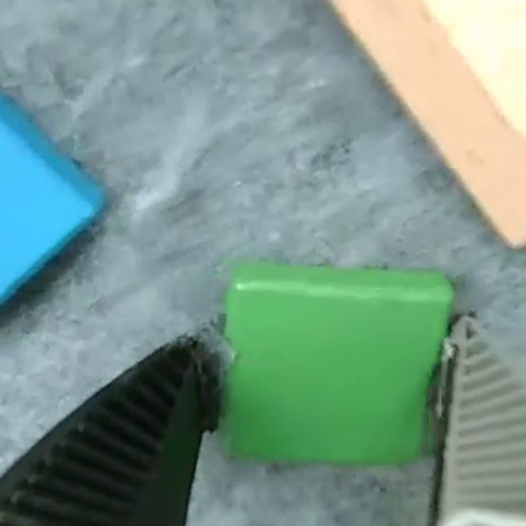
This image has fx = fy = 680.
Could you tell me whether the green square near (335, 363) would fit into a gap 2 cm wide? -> no
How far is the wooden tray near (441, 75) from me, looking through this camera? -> 9.1 cm
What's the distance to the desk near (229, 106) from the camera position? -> 10.1 cm
